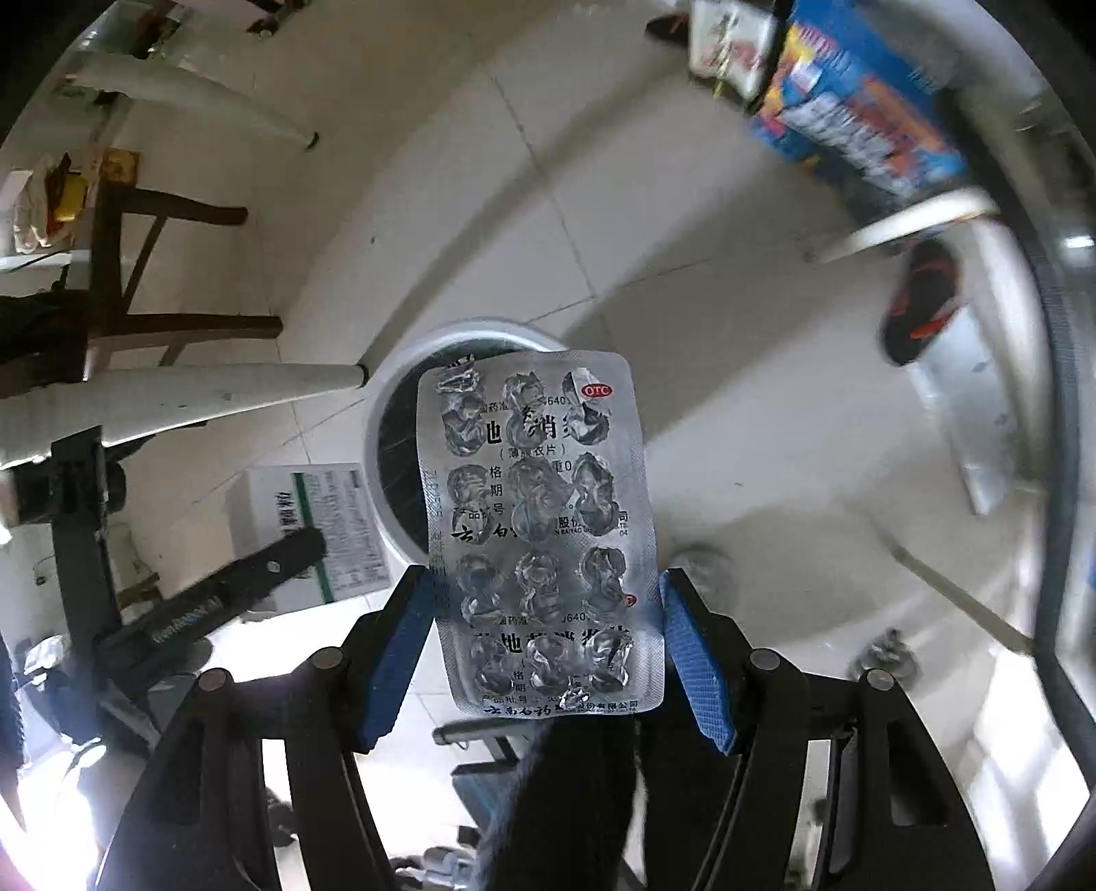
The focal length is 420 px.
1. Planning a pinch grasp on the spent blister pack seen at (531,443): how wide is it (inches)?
Measured across, the spent blister pack seen at (531,443) comes to 2.4 inches.
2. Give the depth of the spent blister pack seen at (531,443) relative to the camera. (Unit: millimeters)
From the lens, the spent blister pack seen at (531,443) is about 108 millimeters away.
